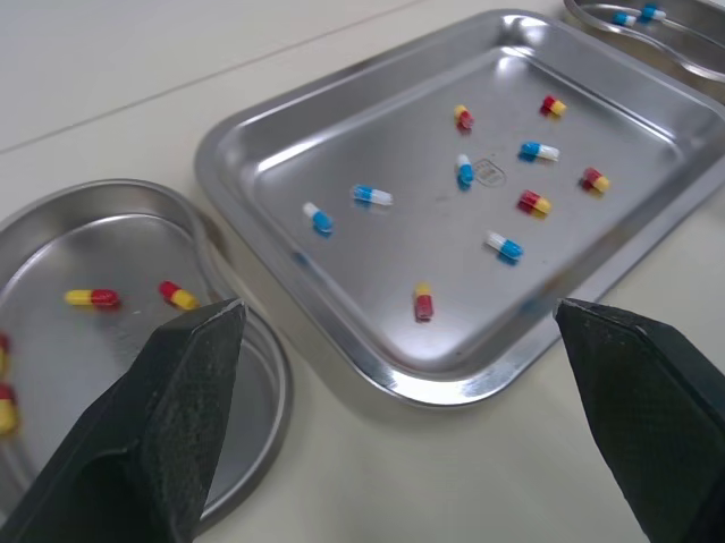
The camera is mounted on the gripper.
The depth at the tray located at (340, 146) is 28.6 cm.
Point (318, 20) has a depth from the camera of 37.4 cm.
The 3D distance between point (549, 282) and the tray located at (340, 146) comes to 15.0 cm.
Point (318, 20) and point (418, 519) are 37.2 cm apart.
